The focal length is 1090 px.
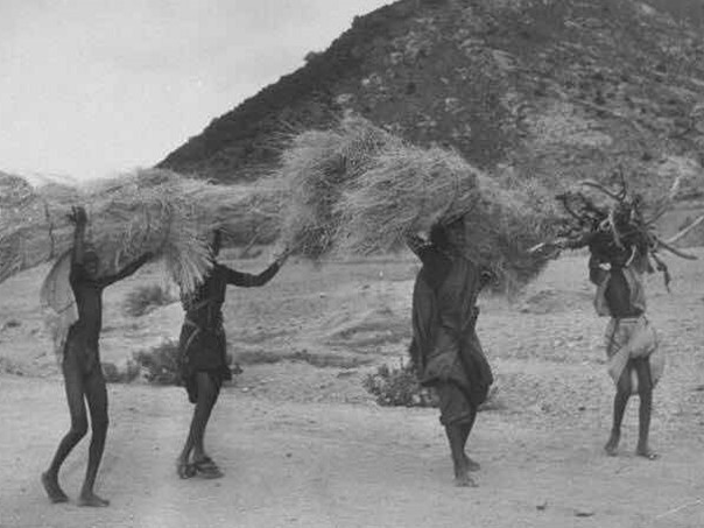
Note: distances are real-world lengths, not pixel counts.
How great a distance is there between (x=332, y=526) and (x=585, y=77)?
42691 millimetres

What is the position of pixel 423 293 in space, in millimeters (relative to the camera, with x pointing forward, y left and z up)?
(7009, -460, -187)

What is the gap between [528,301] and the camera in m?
17.3

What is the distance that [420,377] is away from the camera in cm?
703

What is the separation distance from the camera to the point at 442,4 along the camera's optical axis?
5245 cm

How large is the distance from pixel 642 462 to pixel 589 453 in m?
0.50

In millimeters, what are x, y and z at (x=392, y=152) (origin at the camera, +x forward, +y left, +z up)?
(7034, -259, 721)

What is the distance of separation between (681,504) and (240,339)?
11.5 meters

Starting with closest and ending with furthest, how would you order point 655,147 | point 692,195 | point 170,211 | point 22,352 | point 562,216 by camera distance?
point 170,211 → point 562,216 → point 22,352 → point 692,195 → point 655,147

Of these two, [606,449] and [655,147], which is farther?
[655,147]

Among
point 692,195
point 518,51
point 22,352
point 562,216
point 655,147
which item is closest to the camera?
point 562,216

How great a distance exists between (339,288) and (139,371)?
876 cm

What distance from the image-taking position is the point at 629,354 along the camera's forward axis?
25.3ft

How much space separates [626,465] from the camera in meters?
7.41

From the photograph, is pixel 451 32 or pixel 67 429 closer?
pixel 67 429

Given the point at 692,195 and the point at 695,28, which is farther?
the point at 695,28

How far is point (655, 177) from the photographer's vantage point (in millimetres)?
37008

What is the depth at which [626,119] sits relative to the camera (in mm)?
42849

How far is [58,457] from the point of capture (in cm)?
634

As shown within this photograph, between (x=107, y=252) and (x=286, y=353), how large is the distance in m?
8.44

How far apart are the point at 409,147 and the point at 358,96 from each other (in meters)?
36.7

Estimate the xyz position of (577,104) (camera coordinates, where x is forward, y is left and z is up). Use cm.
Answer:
(4426, -916, 648)

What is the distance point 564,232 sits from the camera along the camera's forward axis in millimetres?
7894
